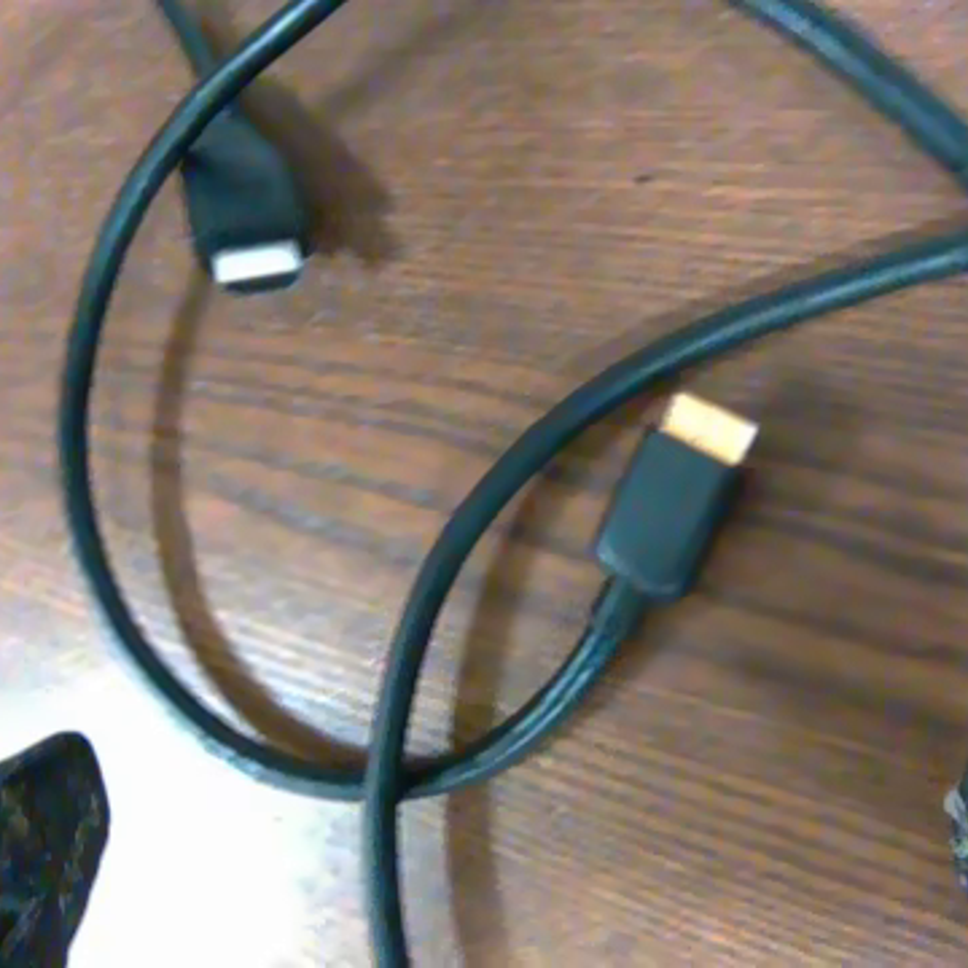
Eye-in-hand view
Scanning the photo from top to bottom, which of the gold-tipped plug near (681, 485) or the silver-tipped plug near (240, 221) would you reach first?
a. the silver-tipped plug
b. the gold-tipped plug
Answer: a. the silver-tipped plug
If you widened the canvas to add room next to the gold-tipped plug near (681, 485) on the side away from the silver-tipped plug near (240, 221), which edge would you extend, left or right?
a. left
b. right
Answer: b. right
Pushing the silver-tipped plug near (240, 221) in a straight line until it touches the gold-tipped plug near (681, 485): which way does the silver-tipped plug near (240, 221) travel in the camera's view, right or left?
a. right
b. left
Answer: a. right
